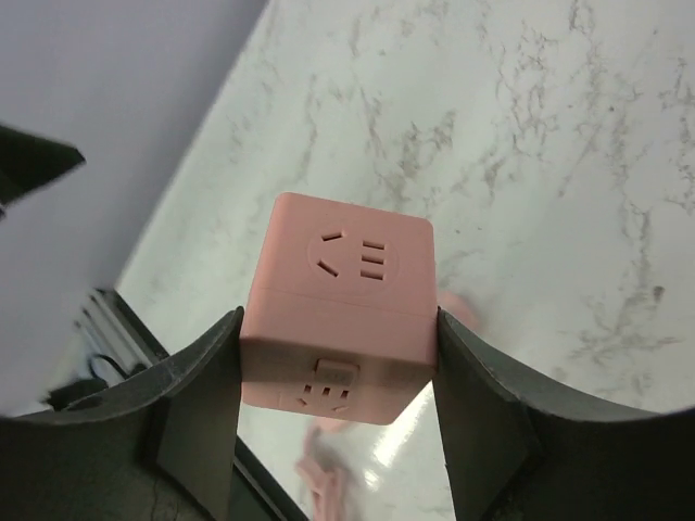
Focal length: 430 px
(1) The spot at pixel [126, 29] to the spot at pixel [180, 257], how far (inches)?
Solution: 14.2 in
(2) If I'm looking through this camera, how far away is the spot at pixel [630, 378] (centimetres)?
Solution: 35.1 cm
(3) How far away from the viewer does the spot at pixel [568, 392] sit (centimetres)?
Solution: 8.0 cm
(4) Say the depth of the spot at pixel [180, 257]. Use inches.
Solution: 27.1 in
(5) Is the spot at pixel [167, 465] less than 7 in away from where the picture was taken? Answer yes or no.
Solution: yes
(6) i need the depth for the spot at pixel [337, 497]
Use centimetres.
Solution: 42.8 cm
